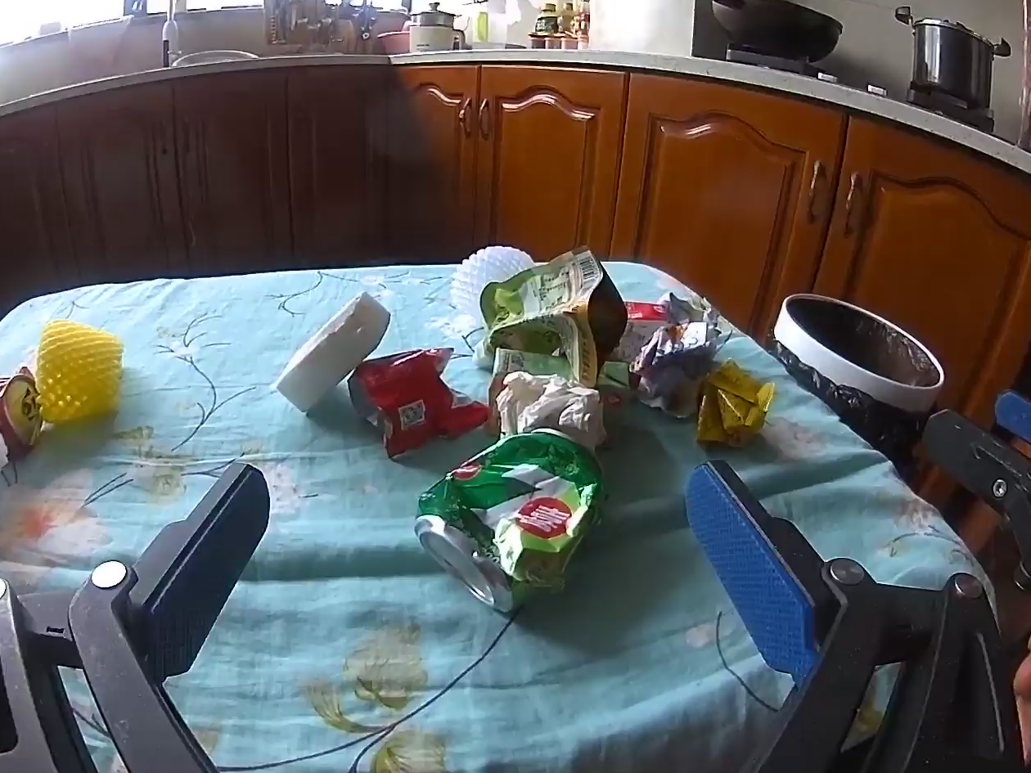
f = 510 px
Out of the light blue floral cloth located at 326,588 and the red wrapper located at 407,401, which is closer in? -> light blue floral cloth
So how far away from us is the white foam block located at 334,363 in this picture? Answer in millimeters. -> 331
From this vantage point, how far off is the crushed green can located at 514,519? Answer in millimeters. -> 229
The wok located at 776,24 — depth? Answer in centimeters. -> 82.4
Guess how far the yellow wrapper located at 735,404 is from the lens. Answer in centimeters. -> 31.1
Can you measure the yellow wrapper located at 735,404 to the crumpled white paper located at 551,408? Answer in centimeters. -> 14.1
